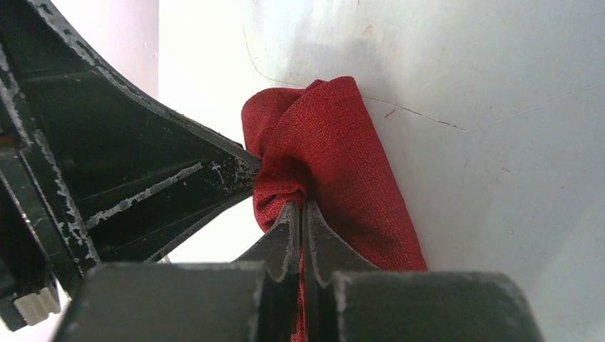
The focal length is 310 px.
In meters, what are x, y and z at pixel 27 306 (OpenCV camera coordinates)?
(-0.073, 0.036, 0.080)

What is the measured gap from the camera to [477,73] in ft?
0.324

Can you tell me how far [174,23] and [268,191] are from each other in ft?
0.967

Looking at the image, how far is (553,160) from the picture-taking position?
0.085 m

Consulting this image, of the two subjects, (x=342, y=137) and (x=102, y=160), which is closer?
(x=102, y=160)

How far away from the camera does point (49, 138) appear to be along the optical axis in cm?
8.5

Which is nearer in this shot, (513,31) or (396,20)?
(513,31)

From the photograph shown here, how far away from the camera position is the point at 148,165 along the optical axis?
0.109 metres

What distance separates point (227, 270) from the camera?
0.033 metres

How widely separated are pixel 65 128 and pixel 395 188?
4.43 inches

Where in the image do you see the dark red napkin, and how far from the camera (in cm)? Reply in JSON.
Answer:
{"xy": [343, 164], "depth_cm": 12.4}

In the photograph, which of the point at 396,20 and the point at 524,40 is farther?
the point at 396,20

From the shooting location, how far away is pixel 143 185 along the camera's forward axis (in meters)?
0.108

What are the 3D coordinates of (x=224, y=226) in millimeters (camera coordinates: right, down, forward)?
(-73, 50, 278)

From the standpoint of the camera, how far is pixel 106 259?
0.343 ft

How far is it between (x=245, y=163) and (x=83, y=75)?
69 mm

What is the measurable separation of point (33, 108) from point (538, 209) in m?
0.143

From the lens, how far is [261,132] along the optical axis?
0.151 metres
